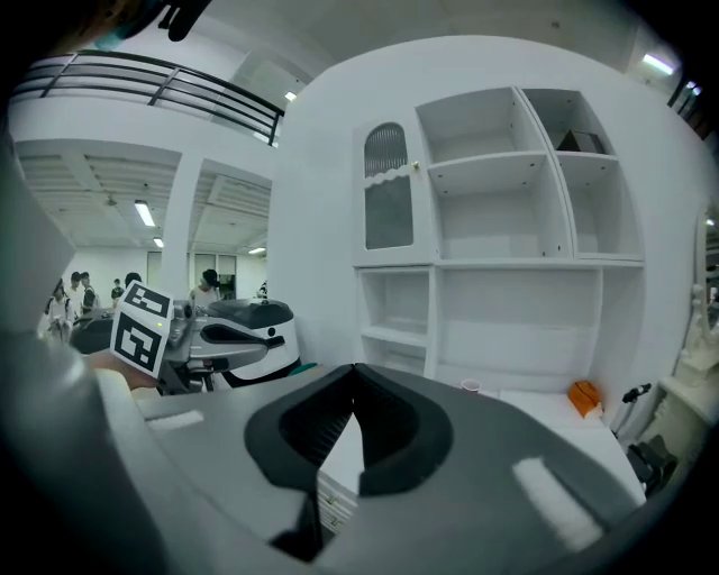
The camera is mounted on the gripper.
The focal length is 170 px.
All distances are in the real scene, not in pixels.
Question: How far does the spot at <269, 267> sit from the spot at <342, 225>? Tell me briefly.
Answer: 42.5 inches or so.

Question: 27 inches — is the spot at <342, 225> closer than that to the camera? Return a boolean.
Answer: False

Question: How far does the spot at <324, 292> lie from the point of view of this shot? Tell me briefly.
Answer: 44.8 inches or so.

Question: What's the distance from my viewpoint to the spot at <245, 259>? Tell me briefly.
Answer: The spot at <245, 259> sits about 202.1 inches away.

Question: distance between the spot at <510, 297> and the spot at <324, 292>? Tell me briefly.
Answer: Around 40.5 inches.

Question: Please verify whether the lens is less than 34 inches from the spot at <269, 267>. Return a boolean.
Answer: False

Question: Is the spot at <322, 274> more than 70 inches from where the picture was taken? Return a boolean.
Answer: False

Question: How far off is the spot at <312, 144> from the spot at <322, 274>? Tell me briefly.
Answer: Estimated: 44.8 inches.

